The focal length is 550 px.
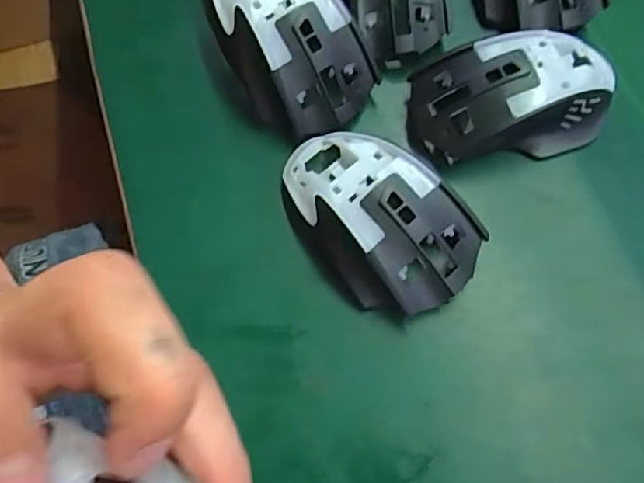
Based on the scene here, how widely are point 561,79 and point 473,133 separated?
53mm

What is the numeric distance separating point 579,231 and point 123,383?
0.825 feet

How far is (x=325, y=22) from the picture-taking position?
300mm

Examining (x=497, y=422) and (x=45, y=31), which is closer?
(x=497, y=422)

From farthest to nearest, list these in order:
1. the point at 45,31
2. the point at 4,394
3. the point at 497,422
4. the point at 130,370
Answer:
the point at 45,31
the point at 497,422
the point at 130,370
the point at 4,394

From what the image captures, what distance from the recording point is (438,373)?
27.4 cm

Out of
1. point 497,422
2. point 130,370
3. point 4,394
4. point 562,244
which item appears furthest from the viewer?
point 562,244

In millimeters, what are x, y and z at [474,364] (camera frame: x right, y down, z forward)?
(76, 62, 274)

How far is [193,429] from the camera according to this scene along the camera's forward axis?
5.98 inches

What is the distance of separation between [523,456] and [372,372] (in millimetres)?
80

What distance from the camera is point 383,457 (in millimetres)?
263

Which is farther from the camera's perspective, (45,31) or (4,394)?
(45,31)

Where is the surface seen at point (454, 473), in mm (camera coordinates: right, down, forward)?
(62, 109, 258)

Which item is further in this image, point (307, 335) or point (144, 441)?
point (307, 335)

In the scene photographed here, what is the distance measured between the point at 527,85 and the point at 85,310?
0.812 ft

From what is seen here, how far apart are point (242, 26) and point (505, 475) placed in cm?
26.4

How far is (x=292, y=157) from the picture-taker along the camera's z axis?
310 mm

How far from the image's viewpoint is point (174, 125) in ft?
1.179

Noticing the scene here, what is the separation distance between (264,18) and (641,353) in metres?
0.260

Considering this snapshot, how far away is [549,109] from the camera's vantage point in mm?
281

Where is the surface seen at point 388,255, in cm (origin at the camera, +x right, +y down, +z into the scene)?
(3.3, 0.7, 27.0)

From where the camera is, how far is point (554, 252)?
0.291 metres

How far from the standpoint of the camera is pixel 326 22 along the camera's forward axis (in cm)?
30.0
